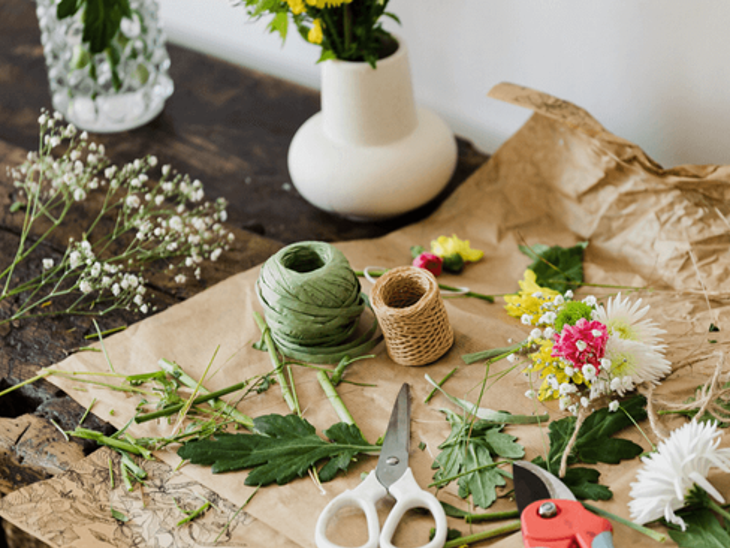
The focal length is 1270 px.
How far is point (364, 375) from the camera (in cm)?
88.6
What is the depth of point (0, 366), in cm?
90.8
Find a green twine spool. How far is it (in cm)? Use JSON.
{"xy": [314, 304], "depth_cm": 86.7}
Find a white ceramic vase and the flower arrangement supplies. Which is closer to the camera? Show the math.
White ceramic vase: at (371, 142), depth ≈ 102.3 cm
Flower arrangement supplies: at (587, 345), depth ≈ 82.4 cm
Compare the depths: 82.4 < 102.3
Answer: flower arrangement supplies
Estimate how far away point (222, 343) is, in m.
0.91
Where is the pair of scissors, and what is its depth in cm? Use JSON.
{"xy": [382, 488], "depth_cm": 78.3}
